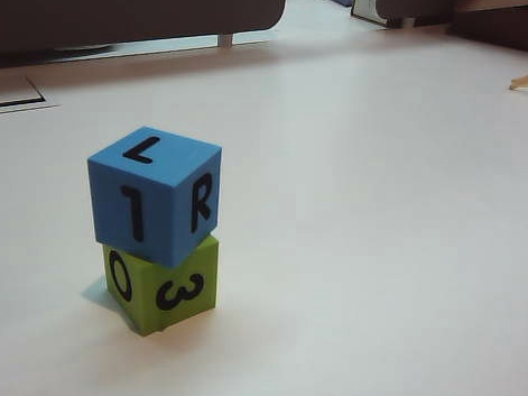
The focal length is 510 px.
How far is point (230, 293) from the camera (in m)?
0.325
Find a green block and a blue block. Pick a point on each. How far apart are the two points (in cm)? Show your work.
Green block: at (159, 296), depth ≈ 28.2 cm
Blue block: at (155, 180), depth ≈ 23.8 cm
Gap in the image plane ≈ 5.9 cm
Depth gap = 28.2 - 23.8 = 4.4 cm
Distance = √(gap in the image plane² + depth gap²) = √(5.9² + 4.4²) = 7.4 cm
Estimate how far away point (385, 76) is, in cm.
72.0
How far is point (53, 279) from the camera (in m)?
0.328
